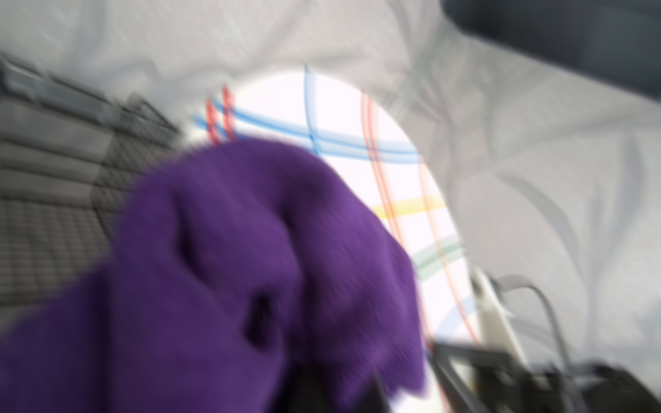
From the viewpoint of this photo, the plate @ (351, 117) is 171 mm away.
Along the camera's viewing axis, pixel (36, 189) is 334 mm out.
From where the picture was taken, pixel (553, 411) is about 171 mm away.
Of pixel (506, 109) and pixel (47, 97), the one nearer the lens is pixel (47, 97).
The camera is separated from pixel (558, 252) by 534 mm.
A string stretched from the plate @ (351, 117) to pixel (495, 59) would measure 696 mm.
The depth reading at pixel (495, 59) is 651 mm.
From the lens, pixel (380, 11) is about 558 mm away.
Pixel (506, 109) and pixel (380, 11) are 369 mm apart.
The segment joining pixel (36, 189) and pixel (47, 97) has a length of 112 mm.
